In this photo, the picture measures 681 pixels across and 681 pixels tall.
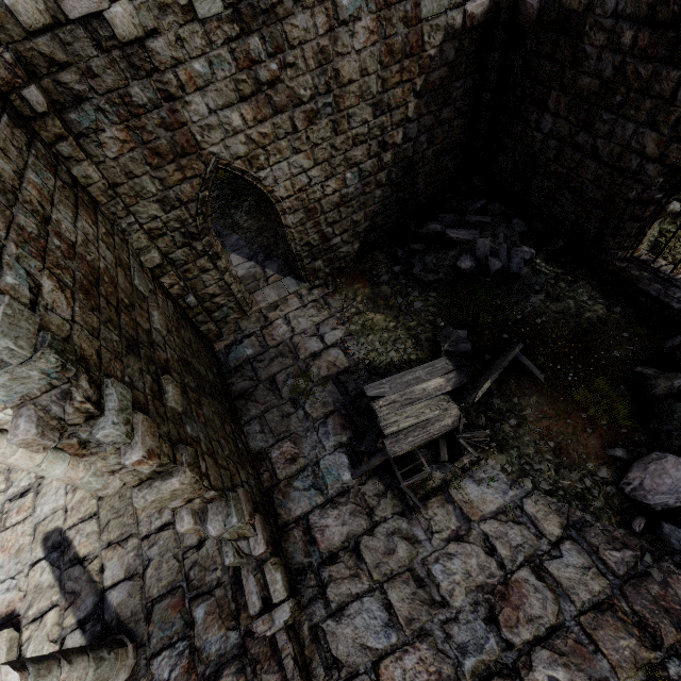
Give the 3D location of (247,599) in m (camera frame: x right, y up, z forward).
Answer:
(-1.55, -4.32, 5.68)

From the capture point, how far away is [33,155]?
4.79 m

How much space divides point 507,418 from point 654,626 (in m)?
3.46

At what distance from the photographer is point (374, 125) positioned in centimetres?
773

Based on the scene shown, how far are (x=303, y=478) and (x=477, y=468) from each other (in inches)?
138

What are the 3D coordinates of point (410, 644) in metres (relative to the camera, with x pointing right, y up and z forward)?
(1.10, -4.82, 5.40)

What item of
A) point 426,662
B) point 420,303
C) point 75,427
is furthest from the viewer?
point 420,303

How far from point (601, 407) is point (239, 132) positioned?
877 centimetres

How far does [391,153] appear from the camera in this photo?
27.7 ft

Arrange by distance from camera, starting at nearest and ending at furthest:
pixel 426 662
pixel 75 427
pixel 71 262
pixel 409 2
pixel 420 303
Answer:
pixel 75 427
pixel 71 262
pixel 426 662
pixel 409 2
pixel 420 303

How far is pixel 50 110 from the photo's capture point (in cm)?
512

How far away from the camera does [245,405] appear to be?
8.44m

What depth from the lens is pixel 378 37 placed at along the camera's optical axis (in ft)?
21.6

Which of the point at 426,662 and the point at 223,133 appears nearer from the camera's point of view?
the point at 426,662

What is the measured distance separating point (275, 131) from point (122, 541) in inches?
360

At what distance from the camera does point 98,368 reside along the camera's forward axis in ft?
12.9

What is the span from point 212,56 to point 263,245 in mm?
6428

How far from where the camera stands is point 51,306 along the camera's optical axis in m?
3.66

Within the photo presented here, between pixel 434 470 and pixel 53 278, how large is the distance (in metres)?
6.78

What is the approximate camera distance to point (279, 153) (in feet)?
23.9

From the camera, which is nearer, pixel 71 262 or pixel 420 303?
pixel 71 262

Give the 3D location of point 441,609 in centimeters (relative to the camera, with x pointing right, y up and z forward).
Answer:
(164, -439, 556)

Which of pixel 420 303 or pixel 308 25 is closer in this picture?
pixel 308 25
